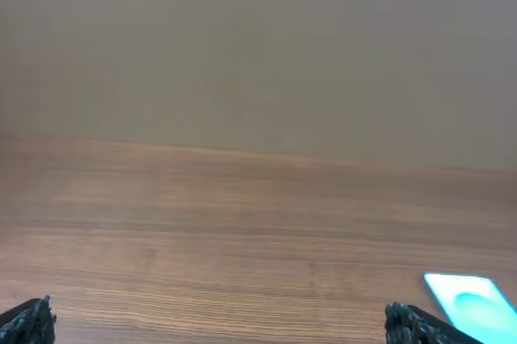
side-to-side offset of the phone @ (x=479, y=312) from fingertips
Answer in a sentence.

Lining my fingers up with the phone @ (x=479, y=312) takes a sideways move of 23.5 centimetres to the right.

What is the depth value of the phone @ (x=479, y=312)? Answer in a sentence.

The depth of the phone @ (x=479, y=312) is 33.1 centimetres.

